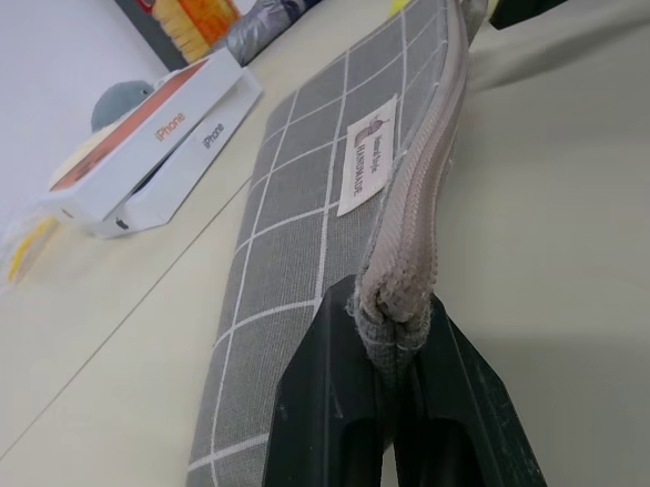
Query: How far do you reckon the small white label located at column 366, row 152 is from the spot at pixel column 501, row 82?
Result: 85mm
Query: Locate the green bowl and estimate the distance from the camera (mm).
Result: not in the image
Query: What's the z-distance of the spot at pixel column 524, row 94 from the camera?
Result: 178mm
Query: Which object has the greater depth, the spot at pixel column 497, row 56 or the spot at pixel column 506, row 10?
Result: the spot at pixel column 497, row 56
